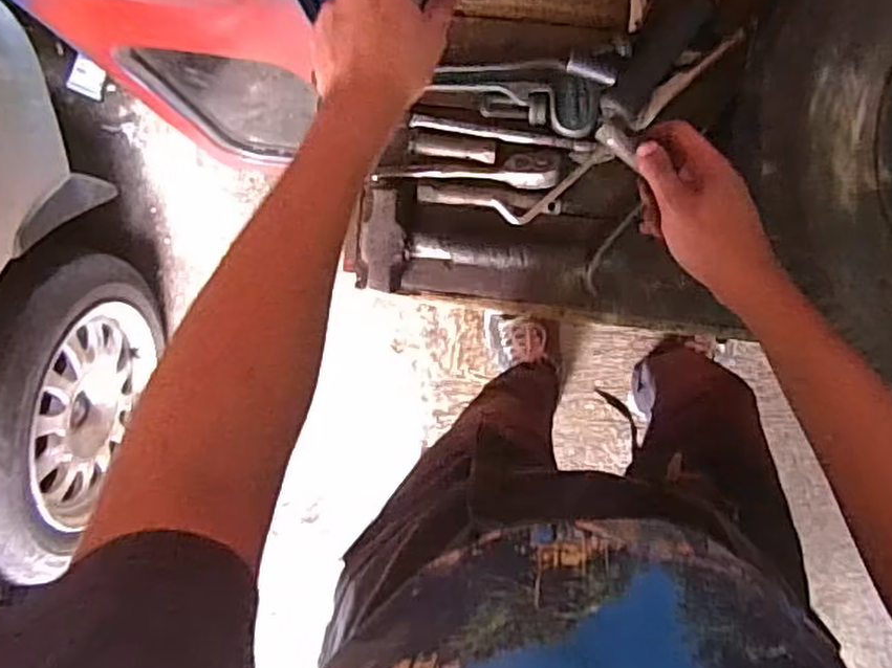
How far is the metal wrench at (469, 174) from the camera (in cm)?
75.6
